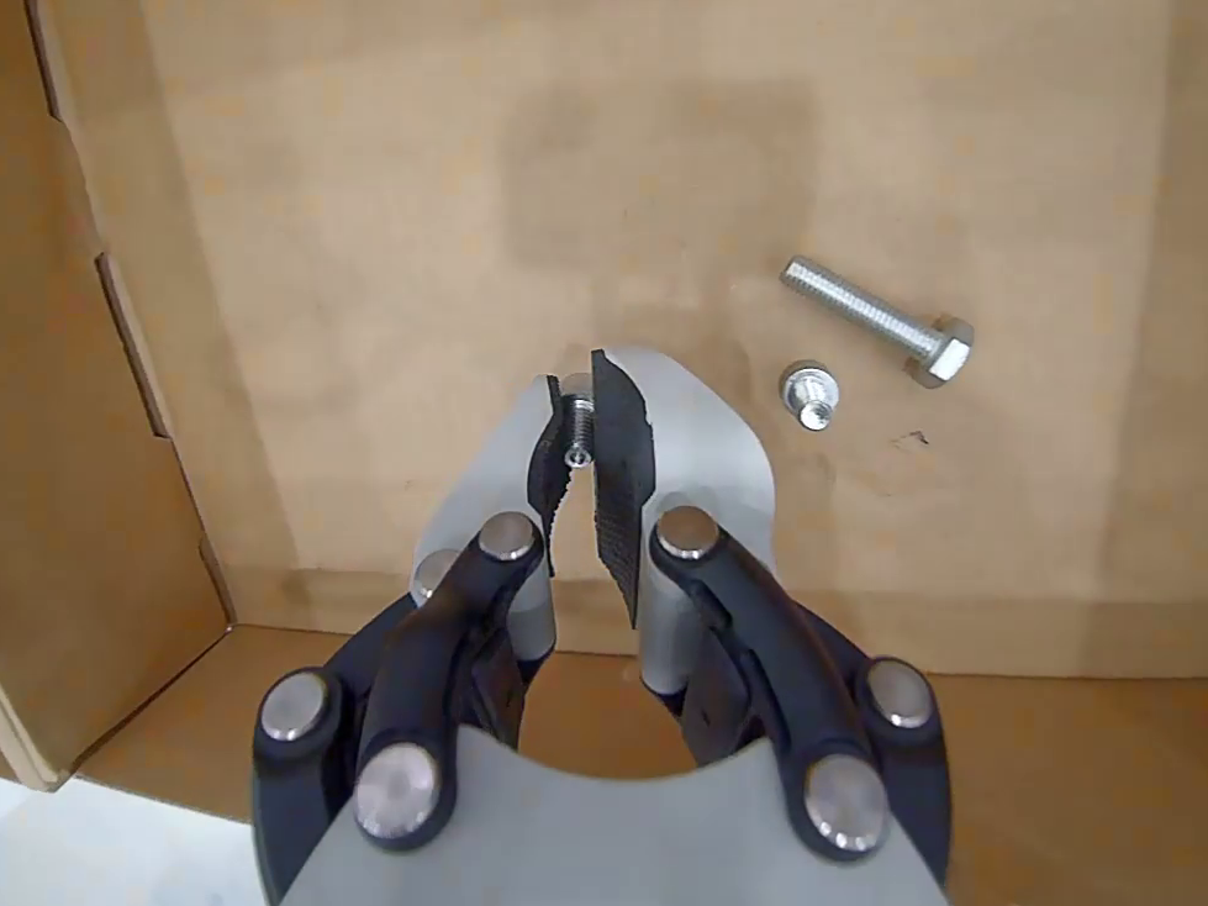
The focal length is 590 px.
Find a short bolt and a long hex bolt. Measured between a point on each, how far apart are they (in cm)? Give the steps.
Short bolt: pixel (807, 396), depth ≈ 13.2 cm
Long hex bolt: pixel (880, 322), depth ≈ 12.1 cm
Gap in the image plane ≈ 2.0 cm
Depth gap = 13.2 − 12.1 = 1.1 cm
Total distance = √(gap in the image plane² + depth gap²) = √(2.0² + 1.1²) = 2.3 cm
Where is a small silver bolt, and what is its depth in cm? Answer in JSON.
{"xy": [579, 428], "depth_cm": 12.3}
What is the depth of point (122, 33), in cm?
14.3
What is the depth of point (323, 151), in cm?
14.4
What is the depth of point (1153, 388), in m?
0.121
